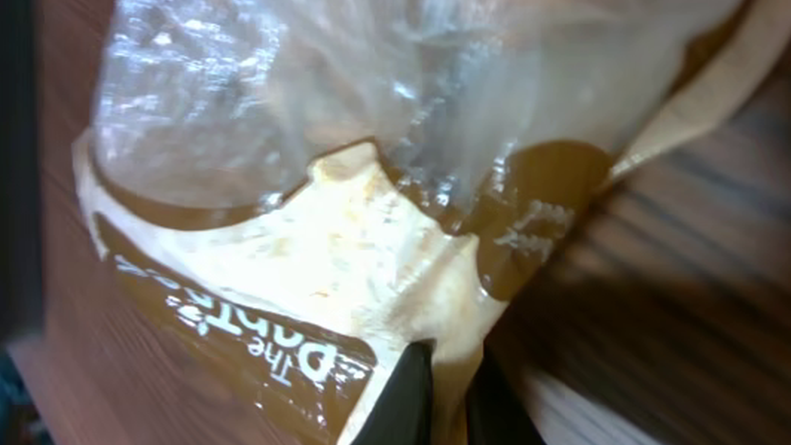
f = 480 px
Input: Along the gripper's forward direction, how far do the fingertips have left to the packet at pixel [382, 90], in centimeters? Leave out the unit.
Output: 3
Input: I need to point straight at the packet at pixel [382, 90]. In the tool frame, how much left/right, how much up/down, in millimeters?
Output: left: 17; up: 49
